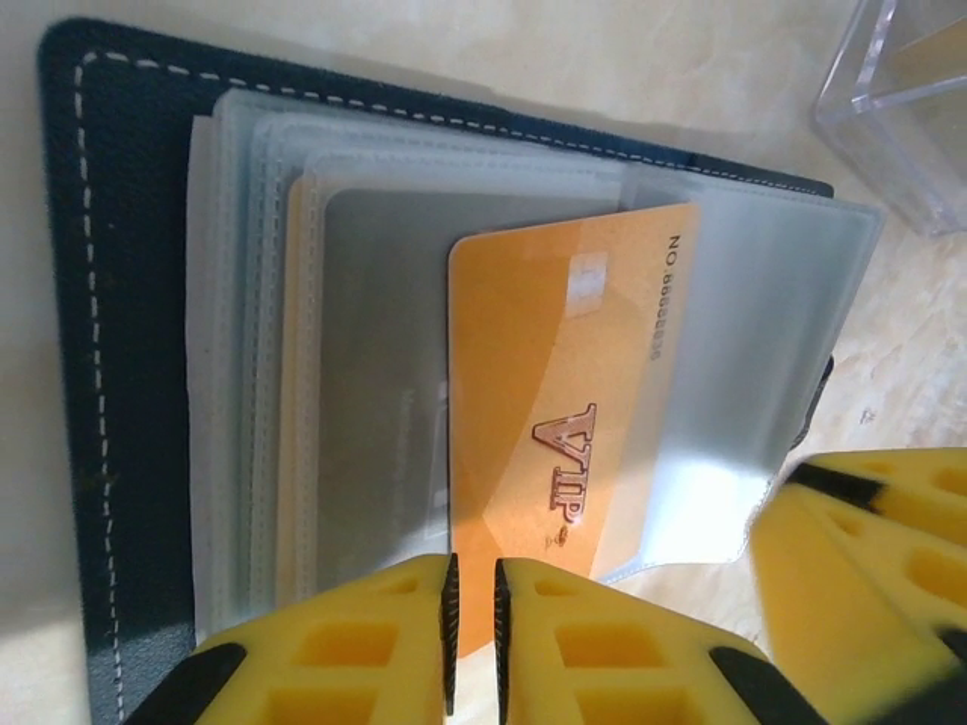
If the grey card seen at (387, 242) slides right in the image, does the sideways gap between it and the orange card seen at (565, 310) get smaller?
yes
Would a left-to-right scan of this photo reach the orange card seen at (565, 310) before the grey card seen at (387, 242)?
no
